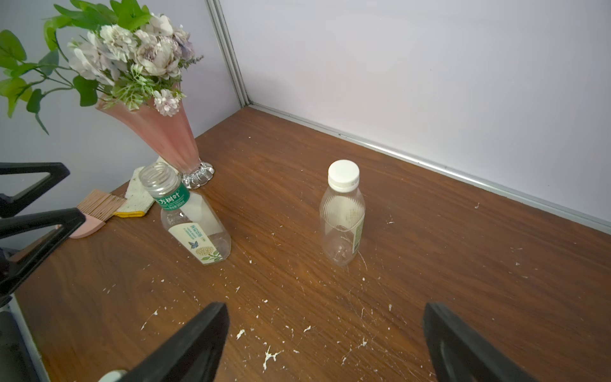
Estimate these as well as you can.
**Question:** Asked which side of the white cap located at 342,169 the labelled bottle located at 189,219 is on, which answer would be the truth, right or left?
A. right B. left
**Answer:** B

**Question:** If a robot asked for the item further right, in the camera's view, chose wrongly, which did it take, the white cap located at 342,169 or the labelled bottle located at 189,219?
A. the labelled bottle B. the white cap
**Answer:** A

